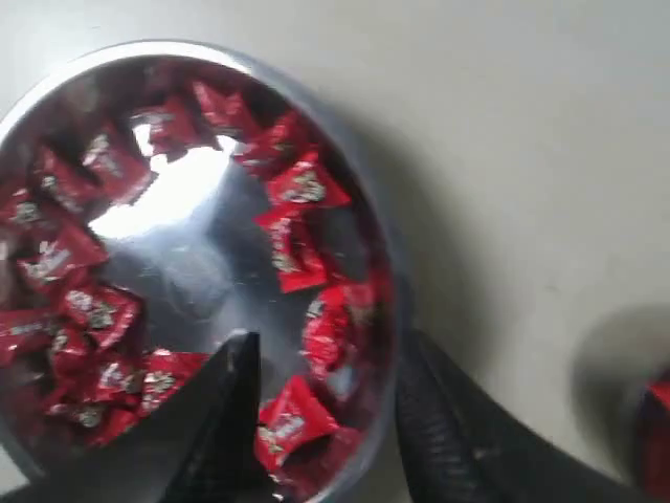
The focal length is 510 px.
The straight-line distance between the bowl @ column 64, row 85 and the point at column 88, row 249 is 8.6 cm.
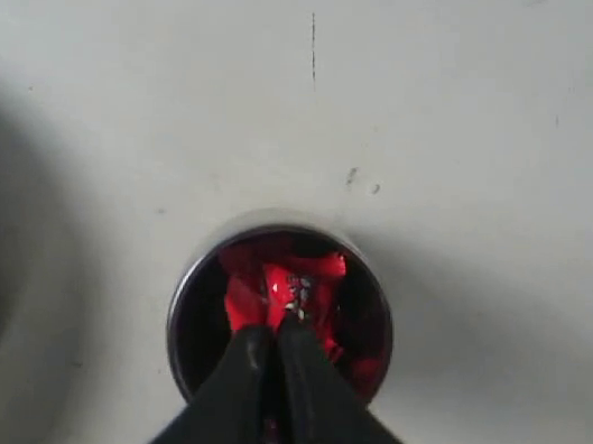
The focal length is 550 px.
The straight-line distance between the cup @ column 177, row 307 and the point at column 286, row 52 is 12.2 cm.
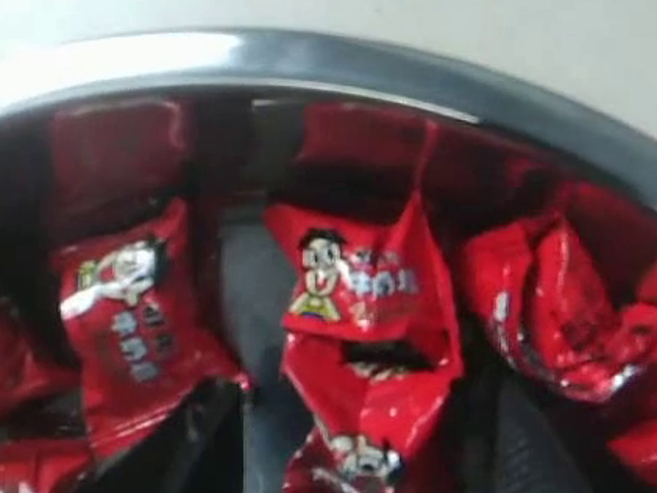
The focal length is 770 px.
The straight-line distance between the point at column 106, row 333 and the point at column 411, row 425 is 5.0 cm.
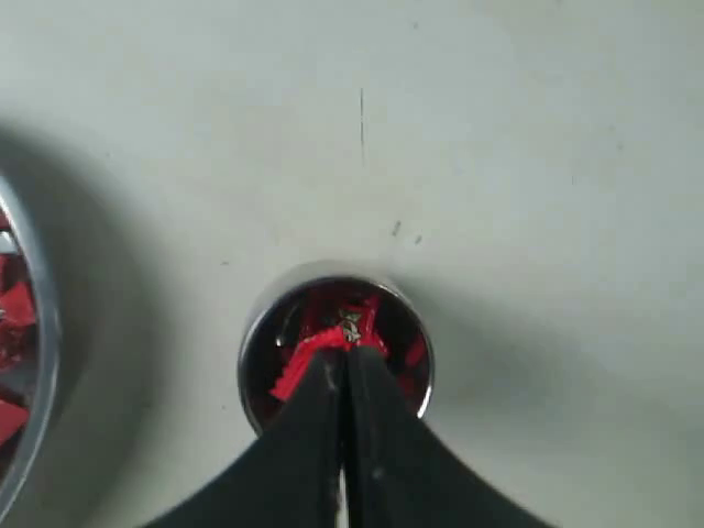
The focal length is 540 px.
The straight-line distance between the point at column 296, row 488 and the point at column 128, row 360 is 20.6 cm.
